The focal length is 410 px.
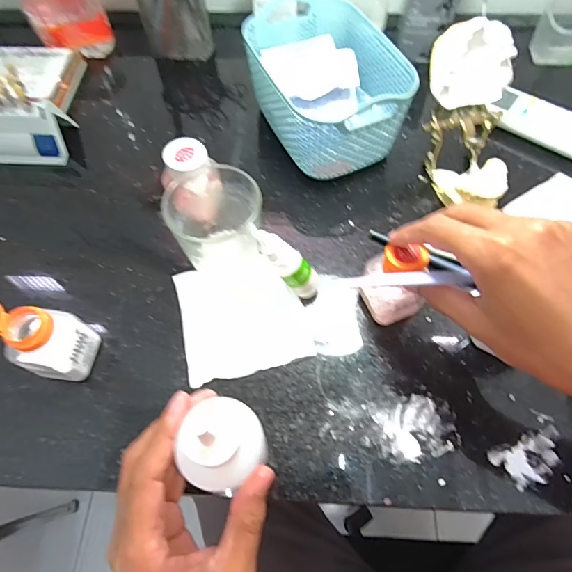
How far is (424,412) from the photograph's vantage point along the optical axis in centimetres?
31.0

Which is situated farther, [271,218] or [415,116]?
[415,116]

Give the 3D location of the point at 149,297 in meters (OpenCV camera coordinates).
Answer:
(-0.120, 0.010, 0.358)

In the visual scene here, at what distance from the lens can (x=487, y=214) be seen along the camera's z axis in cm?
23.5

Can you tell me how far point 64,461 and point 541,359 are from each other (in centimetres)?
32.5

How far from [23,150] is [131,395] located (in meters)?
0.29

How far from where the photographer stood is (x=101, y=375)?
330mm

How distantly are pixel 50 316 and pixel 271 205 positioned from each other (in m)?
0.21

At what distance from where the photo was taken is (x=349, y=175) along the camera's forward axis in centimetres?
41.3

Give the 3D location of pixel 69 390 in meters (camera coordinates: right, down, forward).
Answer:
(-0.171, 0.083, 0.322)

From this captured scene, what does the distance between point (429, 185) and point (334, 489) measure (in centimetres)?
29.3

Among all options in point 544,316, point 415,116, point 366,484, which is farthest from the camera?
point 415,116

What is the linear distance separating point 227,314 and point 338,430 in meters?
0.13

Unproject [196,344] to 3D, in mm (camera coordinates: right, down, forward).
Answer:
(-74, 48, 337)

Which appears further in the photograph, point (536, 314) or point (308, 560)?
point (308, 560)

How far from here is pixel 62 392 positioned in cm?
32.1

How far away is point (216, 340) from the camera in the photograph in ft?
1.12

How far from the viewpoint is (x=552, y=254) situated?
207 mm

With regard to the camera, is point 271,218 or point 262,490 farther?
point 271,218

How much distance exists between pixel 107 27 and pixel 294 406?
1.769ft

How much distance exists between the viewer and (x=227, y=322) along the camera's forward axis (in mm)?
349

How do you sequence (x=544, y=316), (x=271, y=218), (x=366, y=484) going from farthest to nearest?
(x=271, y=218)
(x=366, y=484)
(x=544, y=316)

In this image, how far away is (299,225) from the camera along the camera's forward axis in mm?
392
